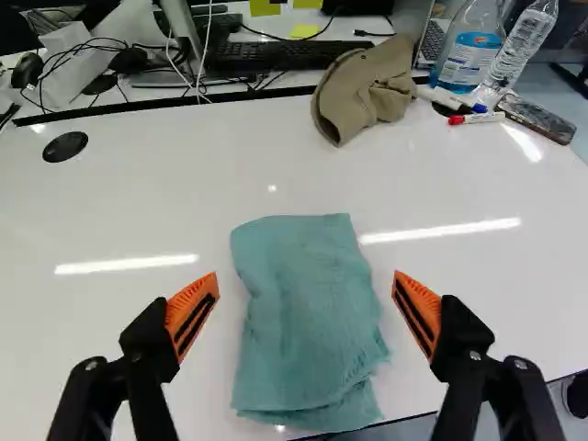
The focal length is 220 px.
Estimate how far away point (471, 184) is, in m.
0.381
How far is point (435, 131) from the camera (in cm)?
44.7
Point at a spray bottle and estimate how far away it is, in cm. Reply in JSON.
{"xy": [469, 45], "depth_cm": 43.0}
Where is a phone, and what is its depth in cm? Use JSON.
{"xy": [536, 119], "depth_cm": 45.0}
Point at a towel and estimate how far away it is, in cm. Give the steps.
Position in the image: (308, 321)
Edges: (244, 323), (381, 322)
Span in pixels = sqrt((381 - 244)^2 + (323 - 322)^2) = 137 px
True span ≈ 16.2 cm
Distance from the camera = focal length * true span / span in pixels = 220 * 16.2 / 137 = 26.0 cm
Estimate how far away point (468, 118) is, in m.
0.447
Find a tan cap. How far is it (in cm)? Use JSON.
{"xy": [366, 89], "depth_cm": 44.9}
